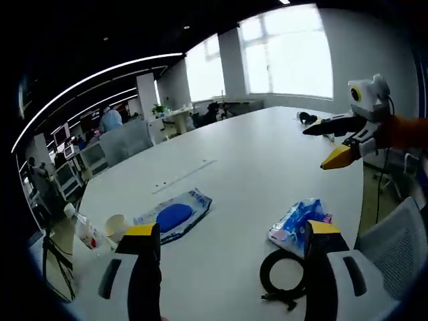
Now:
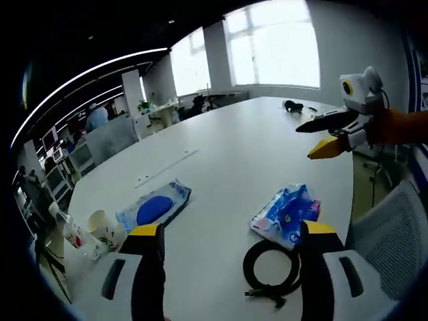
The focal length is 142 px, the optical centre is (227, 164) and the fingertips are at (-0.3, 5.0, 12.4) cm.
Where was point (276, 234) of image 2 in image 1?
[291, 244]
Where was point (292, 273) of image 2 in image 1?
[304, 279]
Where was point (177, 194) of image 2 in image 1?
[197, 203]
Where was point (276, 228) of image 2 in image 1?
[292, 239]
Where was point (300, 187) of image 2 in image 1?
[314, 201]
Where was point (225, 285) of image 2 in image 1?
[241, 289]
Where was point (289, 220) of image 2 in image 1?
[303, 231]
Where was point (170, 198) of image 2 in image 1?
[190, 207]
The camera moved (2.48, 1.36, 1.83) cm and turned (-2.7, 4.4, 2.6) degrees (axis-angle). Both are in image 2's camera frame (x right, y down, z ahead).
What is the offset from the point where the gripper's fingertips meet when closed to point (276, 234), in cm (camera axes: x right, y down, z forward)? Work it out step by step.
In image 1: (291, 244)
Lens distortion: too large to triangulate
Depth by eye ≈ 20.1 cm
Right of the camera ≈ 7.9 cm
Down from the camera ≈ 11.3 cm
From the fingertips = (right, down, depth) − fingertips = (7.9, 11.3, 20.1) − (-0.3, 5.0, 12.4) = (8.2, 6.3, 7.7) cm
Would closing now pinch that exact spot? no
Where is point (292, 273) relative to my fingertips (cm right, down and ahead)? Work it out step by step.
In image 1: (304, 279)
Lens distortion: too large to triangulate
Depth by eye ≈ 15.6 cm
Right of the camera ≈ 10.3 cm
Down from the camera ≈ 17.1 cm
From the fingertips = (right, down, depth) − fingertips = (10.3, 17.1, 15.6) − (-0.3, 5.0, 12.4) = (10.6, 12.1, 3.2) cm
Would closing now pinch that exact spot? no
